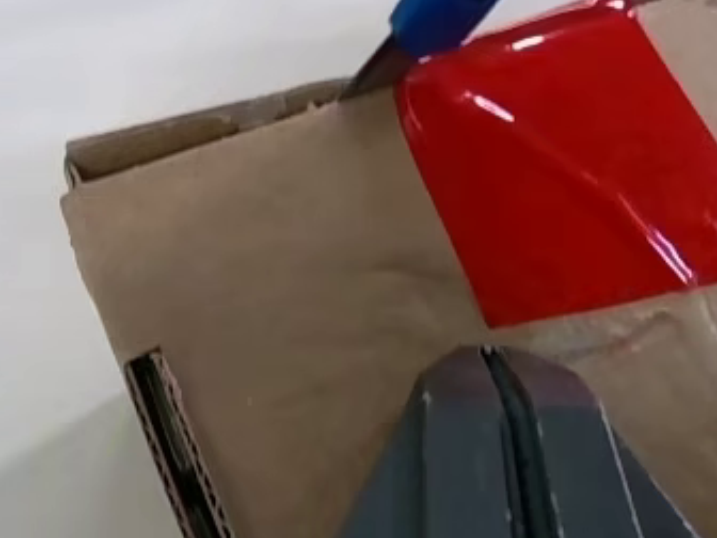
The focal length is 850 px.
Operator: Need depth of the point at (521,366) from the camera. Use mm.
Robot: The point at (521,366) lies at roughly 90 millimeters from the camera.
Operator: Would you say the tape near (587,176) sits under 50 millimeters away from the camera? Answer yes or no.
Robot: no
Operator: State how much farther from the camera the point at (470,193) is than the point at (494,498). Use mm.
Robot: The front-to-back separation from the point at (494,498) back to the point at (470,193) is 53 millimeters.
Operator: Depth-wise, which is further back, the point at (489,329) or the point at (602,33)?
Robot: For the point at (489,329) versus the point at (602,33), the deeper object is the point at (602,33).
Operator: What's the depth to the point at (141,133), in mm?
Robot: The scene depth at the point at (141,133) is 123 millimeters.
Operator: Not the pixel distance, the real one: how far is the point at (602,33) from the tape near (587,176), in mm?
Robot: Between the point at (602,33) and the tape near (587,176), the distance is 30 millimeters.
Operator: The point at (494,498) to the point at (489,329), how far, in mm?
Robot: The real-world distance between the point at (494,498) and the point at (489,329) is approximately 45 millimeters.
